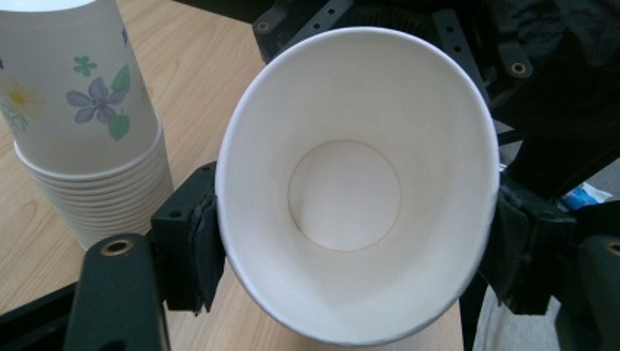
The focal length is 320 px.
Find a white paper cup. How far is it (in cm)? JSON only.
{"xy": [356, 179], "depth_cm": 13.5}
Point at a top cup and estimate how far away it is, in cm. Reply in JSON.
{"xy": [76, 107], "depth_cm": 14.0}
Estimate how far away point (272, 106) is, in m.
0.093
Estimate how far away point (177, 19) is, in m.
0.467
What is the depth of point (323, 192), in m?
0.137
